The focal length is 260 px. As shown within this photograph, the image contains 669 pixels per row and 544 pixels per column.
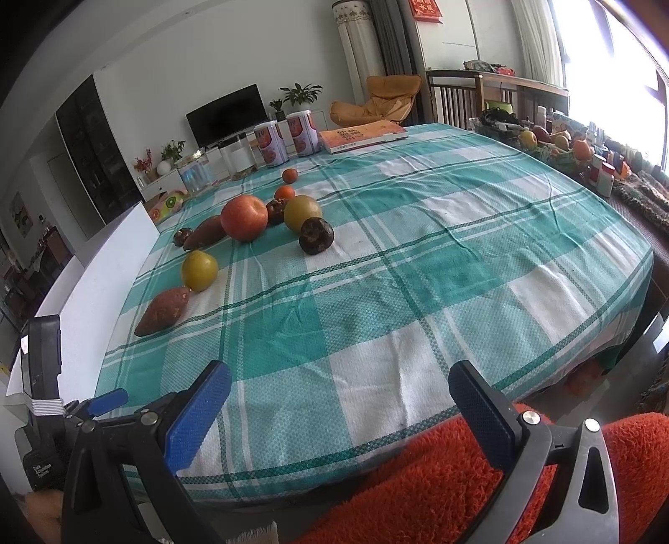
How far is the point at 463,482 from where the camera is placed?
90 mm

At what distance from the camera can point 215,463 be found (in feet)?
0.47

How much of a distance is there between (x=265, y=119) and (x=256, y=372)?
9.857 ft

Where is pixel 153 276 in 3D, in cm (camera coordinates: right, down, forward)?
(-32.2, -2.0, 36.4)

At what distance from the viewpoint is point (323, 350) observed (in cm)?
20.0

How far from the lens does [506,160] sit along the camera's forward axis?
38.5 centimetres

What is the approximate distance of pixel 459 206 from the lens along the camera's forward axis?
0.30 m

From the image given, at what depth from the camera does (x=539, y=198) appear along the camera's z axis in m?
0.28

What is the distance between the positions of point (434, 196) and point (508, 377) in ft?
0.88

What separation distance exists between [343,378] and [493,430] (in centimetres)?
12.5

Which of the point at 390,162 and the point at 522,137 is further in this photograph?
the point at 522,137

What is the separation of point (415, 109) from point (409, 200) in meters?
2.41

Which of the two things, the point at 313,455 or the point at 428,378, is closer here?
the point at 313,455

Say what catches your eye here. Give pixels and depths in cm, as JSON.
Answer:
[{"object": "orange fluffy sleeve", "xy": [439, 481], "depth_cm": 9.7}, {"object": "apple", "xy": [244, 217], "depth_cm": 30.9}, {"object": "orange book", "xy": [361, 134], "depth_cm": 56.3}]

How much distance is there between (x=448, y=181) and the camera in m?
0.35

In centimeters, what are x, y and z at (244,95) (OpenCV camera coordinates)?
(-102.8, -210.9, 209.1)

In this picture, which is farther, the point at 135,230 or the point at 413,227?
the point at 135,230

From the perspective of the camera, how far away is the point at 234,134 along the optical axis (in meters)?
2.36
